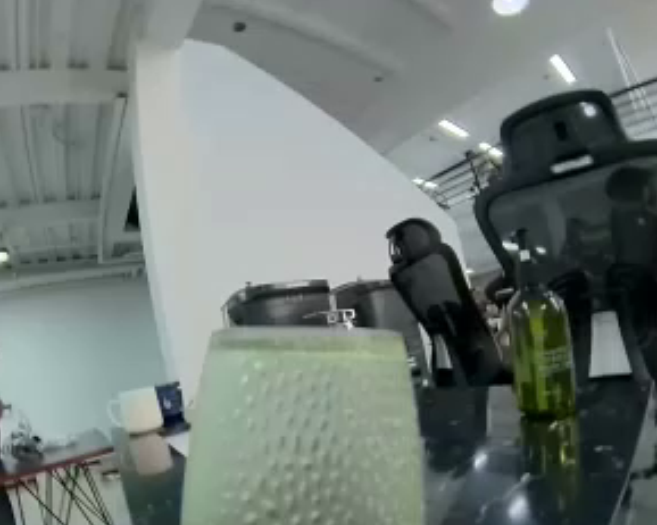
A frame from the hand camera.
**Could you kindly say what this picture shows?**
It shows a close view of a pale green textured object by a dark, glossy table with a bottle and a mug, in a large room with black office chairs.

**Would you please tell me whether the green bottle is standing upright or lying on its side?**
The green bottle is standing upright.

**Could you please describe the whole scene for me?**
A pale green, bumpy-textured object that looks like a cup fills the foreground, with a dark, shiny tabletop behind it holding a green bottle with a pump top and a white mug. Black office chairs stand beyond the table, along with some dark rounded objects in front of a large white wall. The room has a high ceiling with exposed beams and bright lights.

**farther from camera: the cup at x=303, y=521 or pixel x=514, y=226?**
pixel x=514, y=226

